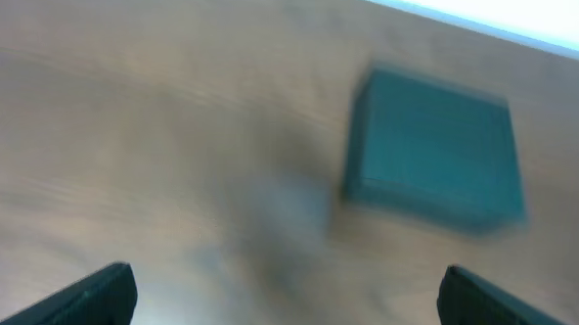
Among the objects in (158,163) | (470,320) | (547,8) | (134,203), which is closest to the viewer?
(470,320)

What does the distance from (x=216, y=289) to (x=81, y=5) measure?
47.5 cm

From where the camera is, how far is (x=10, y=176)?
369 millimetres

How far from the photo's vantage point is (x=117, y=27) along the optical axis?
0.498m

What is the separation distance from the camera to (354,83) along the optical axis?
0.535 meters

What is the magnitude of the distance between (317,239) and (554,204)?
377 millimetres

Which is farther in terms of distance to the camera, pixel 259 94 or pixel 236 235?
pixel 259 94

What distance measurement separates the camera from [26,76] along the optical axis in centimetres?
43.0

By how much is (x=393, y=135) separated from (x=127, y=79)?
14.33 inches

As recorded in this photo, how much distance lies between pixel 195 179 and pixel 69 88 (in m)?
0.215

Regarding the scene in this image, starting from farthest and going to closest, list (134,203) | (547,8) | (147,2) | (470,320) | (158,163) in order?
(547,8) > (147,2) > (158,163) > (134,203) > (470,320)

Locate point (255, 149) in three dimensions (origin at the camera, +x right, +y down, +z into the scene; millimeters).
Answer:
(-46, -17, 445)

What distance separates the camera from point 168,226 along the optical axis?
1.238 feet

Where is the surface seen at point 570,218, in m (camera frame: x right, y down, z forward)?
(0.415, 0.083, 0.491)

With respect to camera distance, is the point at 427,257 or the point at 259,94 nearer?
the point at 427,257

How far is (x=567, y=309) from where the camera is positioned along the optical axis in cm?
42.2

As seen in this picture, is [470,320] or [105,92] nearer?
[470,320]

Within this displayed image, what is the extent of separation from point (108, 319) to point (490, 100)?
0.507 m

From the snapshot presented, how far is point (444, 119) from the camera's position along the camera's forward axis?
422 mm

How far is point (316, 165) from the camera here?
1.481 feet

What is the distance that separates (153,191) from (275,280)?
6.97 inches

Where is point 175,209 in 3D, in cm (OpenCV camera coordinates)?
(-13.4, 5.5, 38.8)

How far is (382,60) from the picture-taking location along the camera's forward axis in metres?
0.573
